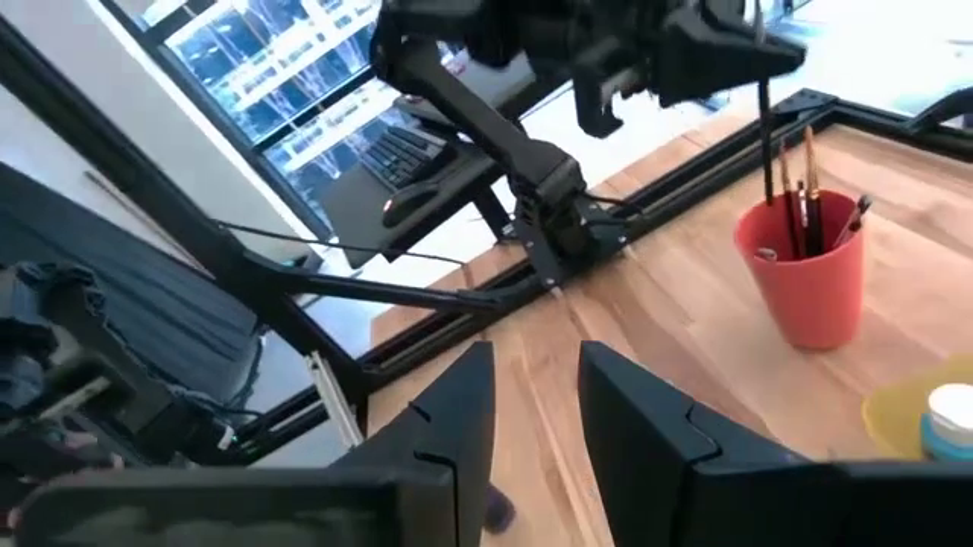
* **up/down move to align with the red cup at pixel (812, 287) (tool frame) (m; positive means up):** -0.081
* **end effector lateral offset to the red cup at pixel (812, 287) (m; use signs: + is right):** 0.221
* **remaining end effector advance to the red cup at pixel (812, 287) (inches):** 9.4
